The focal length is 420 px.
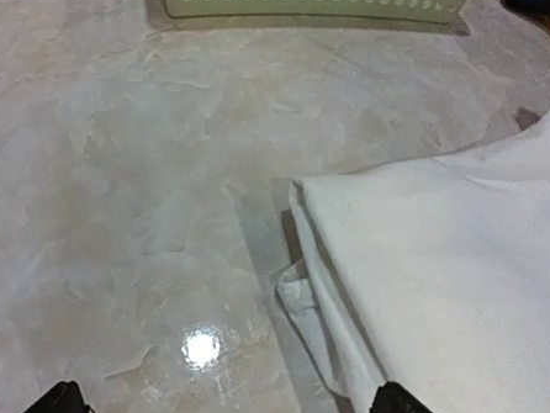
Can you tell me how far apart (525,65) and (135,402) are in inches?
16.91

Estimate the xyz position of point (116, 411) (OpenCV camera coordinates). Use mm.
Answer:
(-67, 91, 160)

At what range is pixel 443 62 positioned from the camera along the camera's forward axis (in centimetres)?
32.4

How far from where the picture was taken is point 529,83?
34.1cm

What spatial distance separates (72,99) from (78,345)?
156mm

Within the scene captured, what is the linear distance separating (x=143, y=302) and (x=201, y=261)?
0.04 m

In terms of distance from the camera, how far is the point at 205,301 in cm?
19.4

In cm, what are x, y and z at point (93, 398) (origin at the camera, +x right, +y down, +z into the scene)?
(-7.8, 8.7, 16.1)

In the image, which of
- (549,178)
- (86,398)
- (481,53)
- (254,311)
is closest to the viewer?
(86,398)

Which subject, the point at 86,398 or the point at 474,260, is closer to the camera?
the point at 86,398

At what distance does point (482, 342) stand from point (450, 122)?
16.2cm

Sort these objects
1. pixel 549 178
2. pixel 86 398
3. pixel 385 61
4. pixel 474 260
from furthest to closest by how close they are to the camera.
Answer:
pixel 385 61 → pixel 549 178 → pixel 474 260 → pixel 86 398

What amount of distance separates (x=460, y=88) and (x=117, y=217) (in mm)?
274

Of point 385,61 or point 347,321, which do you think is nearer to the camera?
point 347,321

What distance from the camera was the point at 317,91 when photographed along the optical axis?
0.906 feet

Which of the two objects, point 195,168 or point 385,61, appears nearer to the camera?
point 195,168

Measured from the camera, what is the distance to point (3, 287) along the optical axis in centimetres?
17.5

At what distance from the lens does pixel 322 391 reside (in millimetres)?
182

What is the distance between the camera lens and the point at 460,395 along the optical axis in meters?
0.17

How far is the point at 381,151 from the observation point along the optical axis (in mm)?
260

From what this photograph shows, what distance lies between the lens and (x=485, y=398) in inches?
6.95

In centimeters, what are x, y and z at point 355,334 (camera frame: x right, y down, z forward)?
(3.7, 5.8, 18.3)

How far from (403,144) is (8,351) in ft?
0.85
